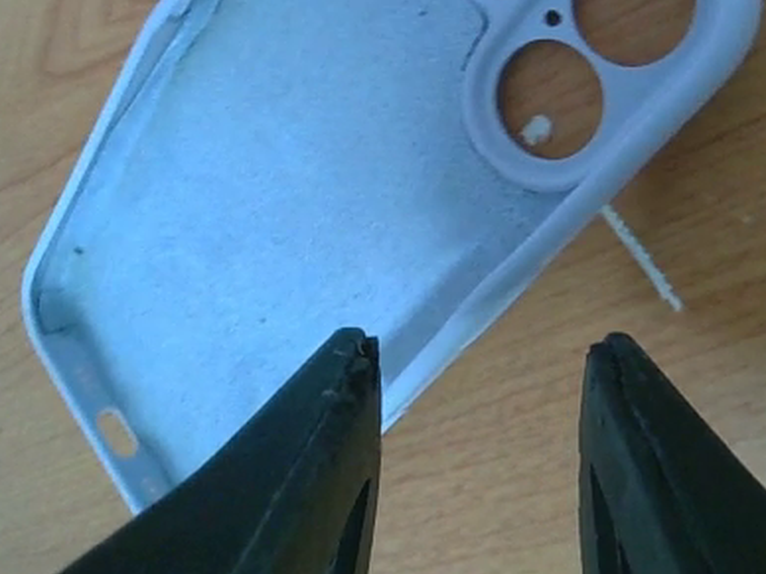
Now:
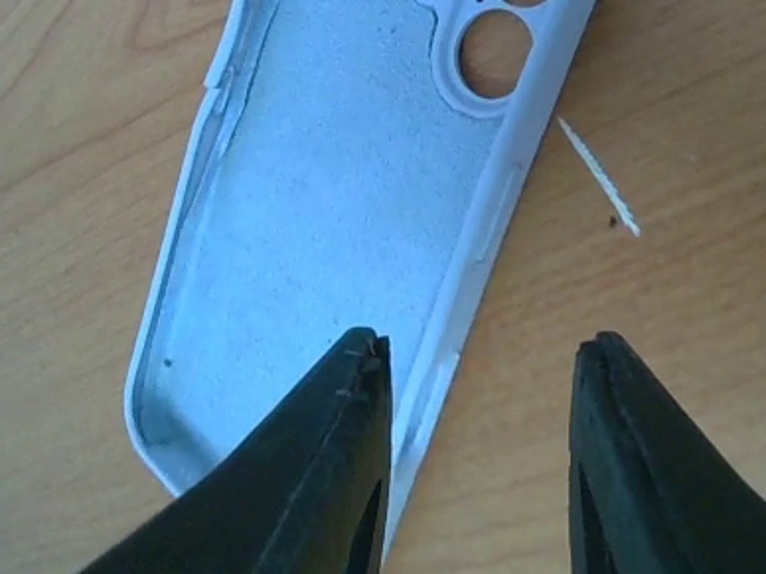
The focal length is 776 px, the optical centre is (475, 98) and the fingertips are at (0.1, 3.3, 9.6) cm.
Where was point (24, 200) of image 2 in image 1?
out of view
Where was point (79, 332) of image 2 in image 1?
[33, 392]
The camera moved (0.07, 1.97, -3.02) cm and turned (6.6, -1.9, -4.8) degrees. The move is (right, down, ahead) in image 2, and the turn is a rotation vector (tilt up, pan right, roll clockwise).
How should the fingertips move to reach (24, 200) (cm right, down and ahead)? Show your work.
Same point in image 1: out of view, so can't triangulate
Estimated depth ≈ 22.6 cm
Right of the camera ≈ -13.3 cm
Down from the camera ≈ 3.0 cm
Offset = (right, down, depth) - fingertips = (-13.3, 3.0, 22.6) - (0.1, 3.3, 9.6) = (-13.4, -0.3, 13.0) cm
Between the fingers? no
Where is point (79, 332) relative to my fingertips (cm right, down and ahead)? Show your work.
Same point in image 1: (33, 392)
Lens distortion: small
Without the rotation = (33, 392) rotated by (-6.6, 1.9, 4.8) degrees = (19, 453)
Shift in y = 453 - 332 = 121 px
Pixels from centre = 453 - 98 = 355 px
Depth = (focal length · move down - pixels from centre · move ahead) / shift = (776 · 1.97 - 355 · (-3.02)) / 121 = (1528.72 - (-1072.1)) / 121 = 2600.82 / 121 = 21.5 cm
Right of the camera ≈ -11.1 cm
Down from the camera ≈ 6.6 cm
Offset = (right, down, depth) - fingertips = (-11.1, 6.6, 21.5) - (0.1, 3.3, 9.6) = (-11.2, 3.3, 11.9) cm
Between the fingers? no
